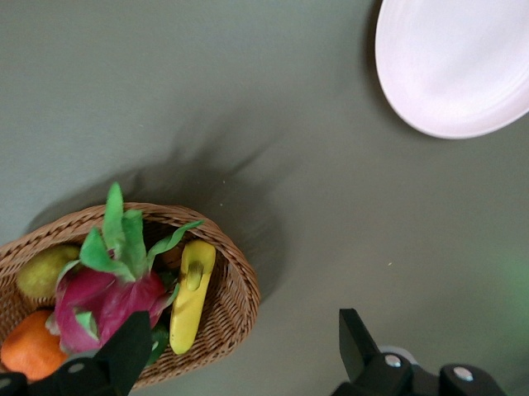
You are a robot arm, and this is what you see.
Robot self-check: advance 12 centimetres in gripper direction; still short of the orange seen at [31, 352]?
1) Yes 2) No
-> 1) Yes
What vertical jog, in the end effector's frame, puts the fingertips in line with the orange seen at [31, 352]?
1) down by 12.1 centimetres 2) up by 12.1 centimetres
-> 1) down by 12.1 centimetres
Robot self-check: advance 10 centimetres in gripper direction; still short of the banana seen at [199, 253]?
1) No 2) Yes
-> 2) Yes
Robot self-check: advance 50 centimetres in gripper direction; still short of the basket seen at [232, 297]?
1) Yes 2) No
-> 2) No
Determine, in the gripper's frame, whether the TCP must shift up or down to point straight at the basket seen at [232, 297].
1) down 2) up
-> 1) down
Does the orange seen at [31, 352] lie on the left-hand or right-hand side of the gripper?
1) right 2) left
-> 2) left
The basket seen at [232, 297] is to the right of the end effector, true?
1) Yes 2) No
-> 2) No
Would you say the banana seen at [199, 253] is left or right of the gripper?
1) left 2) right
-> 1) left
